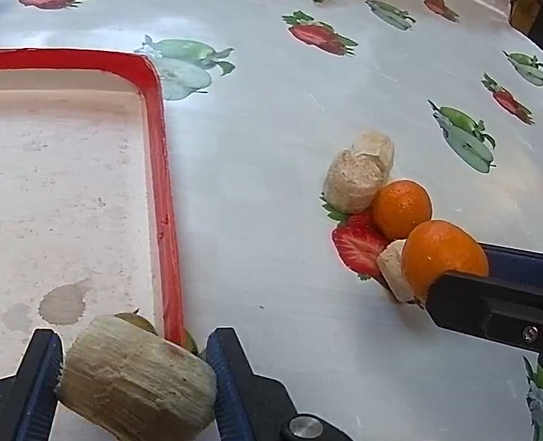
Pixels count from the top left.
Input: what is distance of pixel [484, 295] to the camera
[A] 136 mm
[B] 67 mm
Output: [A]
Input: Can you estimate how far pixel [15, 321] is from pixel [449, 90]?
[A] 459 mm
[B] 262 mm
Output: [A]
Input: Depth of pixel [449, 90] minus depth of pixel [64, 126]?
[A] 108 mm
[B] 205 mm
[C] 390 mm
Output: [B]
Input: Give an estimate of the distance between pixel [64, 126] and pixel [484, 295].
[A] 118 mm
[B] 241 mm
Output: [B]
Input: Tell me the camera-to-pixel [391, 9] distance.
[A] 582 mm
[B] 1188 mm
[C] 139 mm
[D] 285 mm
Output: [A]
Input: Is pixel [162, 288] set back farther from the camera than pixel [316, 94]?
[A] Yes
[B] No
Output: [B]
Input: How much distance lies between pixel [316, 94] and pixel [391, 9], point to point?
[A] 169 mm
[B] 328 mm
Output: [B]
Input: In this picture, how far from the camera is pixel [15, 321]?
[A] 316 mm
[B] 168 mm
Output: [B]
